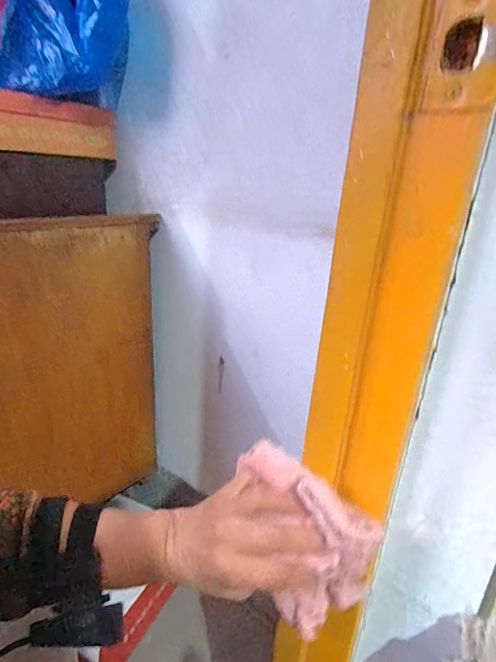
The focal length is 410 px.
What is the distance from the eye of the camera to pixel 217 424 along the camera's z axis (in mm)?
846

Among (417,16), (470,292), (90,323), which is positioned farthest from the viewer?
(90,323)

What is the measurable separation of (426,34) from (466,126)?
2.00 inches

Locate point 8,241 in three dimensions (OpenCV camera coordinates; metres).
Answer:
(-0.342, -0.125, 0.585)

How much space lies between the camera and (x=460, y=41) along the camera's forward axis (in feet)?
0.726

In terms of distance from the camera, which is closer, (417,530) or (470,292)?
(470,292)

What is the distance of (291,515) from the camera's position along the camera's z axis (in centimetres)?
30.5

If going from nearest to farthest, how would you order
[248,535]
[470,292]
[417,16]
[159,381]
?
[417,16] → [470,292] → [248,535] → [159,381]

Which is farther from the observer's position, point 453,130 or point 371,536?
point 371,536

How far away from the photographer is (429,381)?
28.4 centimetres

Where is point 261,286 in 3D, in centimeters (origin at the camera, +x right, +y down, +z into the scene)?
(2.2, -7.4, 72.7)

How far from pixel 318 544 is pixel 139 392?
645 millimetres

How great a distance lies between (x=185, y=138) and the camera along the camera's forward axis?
753 mm

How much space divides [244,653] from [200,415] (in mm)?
455

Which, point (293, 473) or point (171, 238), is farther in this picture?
point (171, 238)

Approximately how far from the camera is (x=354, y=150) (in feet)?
0.835

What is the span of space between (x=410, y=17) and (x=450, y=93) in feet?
0.141

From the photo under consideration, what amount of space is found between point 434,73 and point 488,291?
12.3 centimetres

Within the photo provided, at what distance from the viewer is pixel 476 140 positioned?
23.3 centimetres

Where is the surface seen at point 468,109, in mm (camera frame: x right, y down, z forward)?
(112, -112, 225)

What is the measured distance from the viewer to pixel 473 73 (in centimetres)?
22.2

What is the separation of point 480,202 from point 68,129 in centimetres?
69.8

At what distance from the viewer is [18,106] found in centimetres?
64.6
